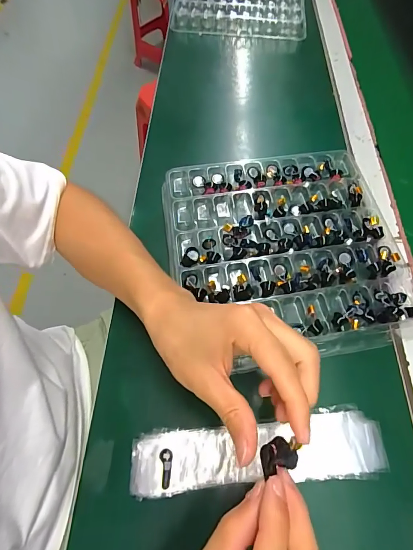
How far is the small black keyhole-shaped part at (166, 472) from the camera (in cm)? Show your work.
Edge pixels: (165, 448), (165, 490)
Actual size ≈ 3.4 cm
Apparent size = 490 − 448 = 42 px
Focal length ≈ 350 px
Depth = focal length × actual size / apparent size = 350 × 3.4 / 42 = 28.3 cm
